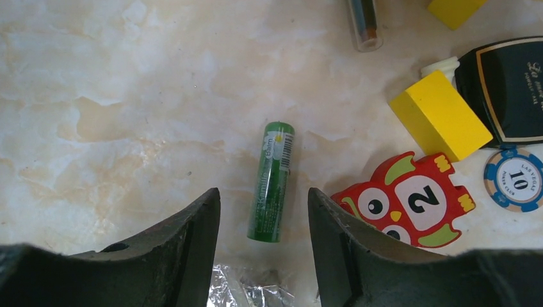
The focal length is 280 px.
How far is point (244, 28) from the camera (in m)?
0.189
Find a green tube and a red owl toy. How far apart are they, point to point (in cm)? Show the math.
Green tube: pixel (274, 169), depth ≈ 15.6 cm
Red owl toy: pixel (410, 201), depth ≈ 15.4 cm
Offset across the image ≈ 7.8 cm
Depth offset = 15.6 - 15.4 = 0.2 cm
Straight-line distance = √(offset across the image² + depth offset²) = √(7.8² + 0.2²) = 7.8 cm
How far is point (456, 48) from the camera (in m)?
0.188
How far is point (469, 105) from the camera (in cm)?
17.2
